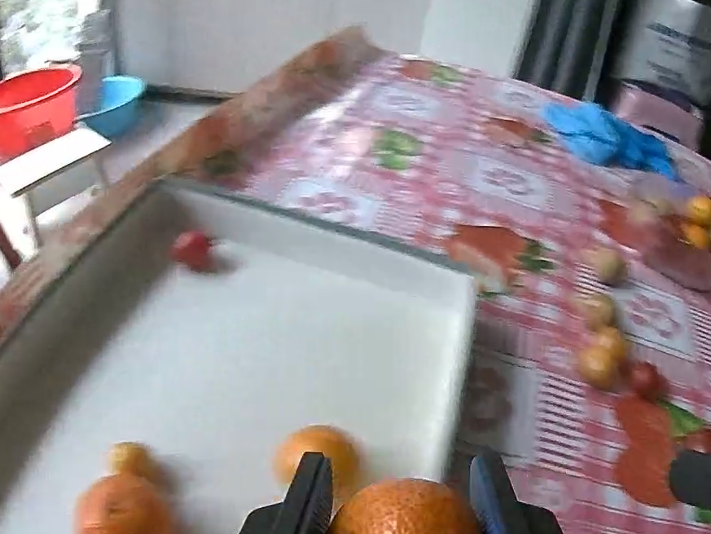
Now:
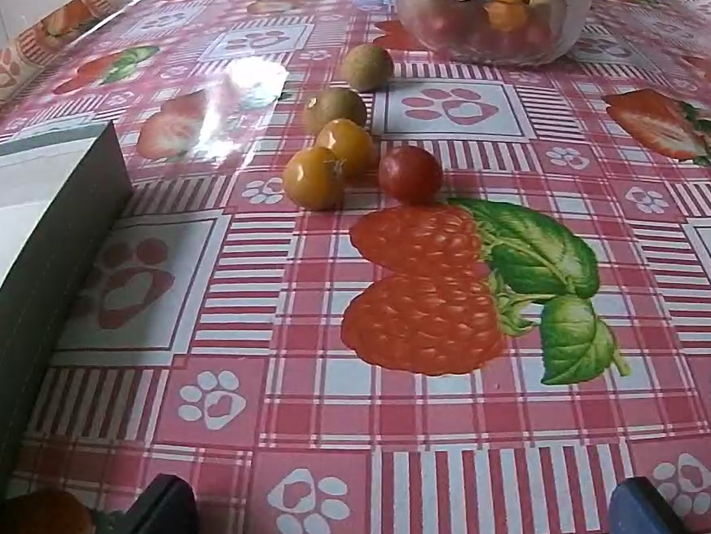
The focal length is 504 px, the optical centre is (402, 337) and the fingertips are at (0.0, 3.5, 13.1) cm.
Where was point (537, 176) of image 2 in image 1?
[698, 391]
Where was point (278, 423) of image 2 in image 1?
[585, 516]
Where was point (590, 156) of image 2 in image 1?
out of view
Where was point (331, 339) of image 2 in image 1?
[607, 475]
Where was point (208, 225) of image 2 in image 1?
[526, 372]
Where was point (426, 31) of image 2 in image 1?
[646, 245]
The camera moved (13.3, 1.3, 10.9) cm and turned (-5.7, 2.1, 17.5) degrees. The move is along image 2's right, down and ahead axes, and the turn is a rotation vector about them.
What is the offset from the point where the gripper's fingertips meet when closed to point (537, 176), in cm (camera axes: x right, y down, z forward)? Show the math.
Match in image 1: (698, 391)
Lens distortion: too large to triangulate
Depth by eye ~ 19.6 cm
Right of the camera ~ 5.6 cm
Down from the camera ~ -6.7 cm
From the fingertips = (right, down, depth) - fingertips = (5.6, -6.7, 19.6) - (0.0, 3.5, 13.1) = (5.6, -10.2, 6.5) cm
Would closing now pinch that exact spot? no
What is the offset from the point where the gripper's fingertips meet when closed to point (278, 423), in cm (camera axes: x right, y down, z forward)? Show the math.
Match in image 1: (585, 516)
Lens distortion: too large to triangulate
Depth by eye ~ 12.7 cm
Right of the camera = (x - centre x) * depth / focal length = (278 - 402) * 12.7 / 504 = -3.1 cm
Down from the camera = (y - centre y) * depth / focal length = (423 - 337) * 12.7 / 504 = 2.2 cm
From the fingertips = (right, down, depth) - fingertips = (-3.1, 2.2, 12.7) - (0.0, 3.5, 13.1) = (-3.1, -1.3, -0.4) cm
Would closing now pinch that exact spot? maybe
